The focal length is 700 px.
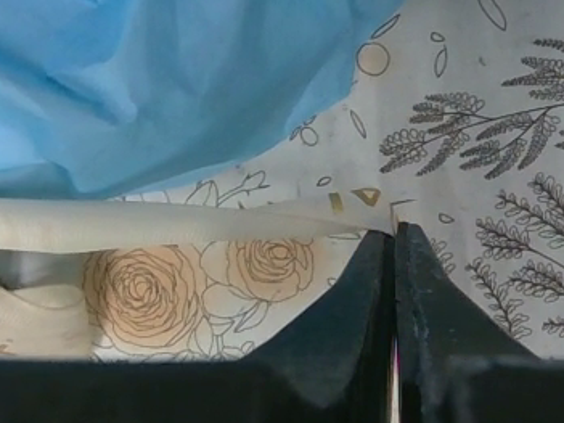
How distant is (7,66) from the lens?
0.136m

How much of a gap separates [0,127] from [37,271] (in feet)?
0.197

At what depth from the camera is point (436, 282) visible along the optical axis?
0.351ft

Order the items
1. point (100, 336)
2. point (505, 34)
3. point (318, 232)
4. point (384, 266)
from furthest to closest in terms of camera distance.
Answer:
point (100, 336)
point (318, 232)
point (505, 34)
point (384, 266)

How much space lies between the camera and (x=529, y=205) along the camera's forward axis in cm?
18.4

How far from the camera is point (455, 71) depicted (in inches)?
7.17

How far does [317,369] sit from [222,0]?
8.1 cm

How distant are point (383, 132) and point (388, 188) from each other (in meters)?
0.016

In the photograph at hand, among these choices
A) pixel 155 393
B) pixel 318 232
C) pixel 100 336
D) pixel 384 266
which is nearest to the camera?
pixel 155 393

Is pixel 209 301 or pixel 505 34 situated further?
pixel 209 301

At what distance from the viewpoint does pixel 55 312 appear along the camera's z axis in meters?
0.200

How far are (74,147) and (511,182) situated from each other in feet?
0.362

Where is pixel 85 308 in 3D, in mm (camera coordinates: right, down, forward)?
(-54, 27, 213)

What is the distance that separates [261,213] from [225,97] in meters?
0.056

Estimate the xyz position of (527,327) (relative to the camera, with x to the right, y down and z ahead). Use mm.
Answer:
(69, 33, 190)

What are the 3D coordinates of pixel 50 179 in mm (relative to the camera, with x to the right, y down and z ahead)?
(-50, -8, 164)

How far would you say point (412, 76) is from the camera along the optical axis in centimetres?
18.6

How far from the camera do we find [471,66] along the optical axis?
0.181 metres

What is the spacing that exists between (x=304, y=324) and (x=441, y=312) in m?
0.018

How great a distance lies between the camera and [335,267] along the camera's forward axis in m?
0.203

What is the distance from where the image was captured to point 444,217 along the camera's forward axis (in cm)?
19.1

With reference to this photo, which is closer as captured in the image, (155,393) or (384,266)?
(155,393)

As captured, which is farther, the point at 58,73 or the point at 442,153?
the point at 442,153
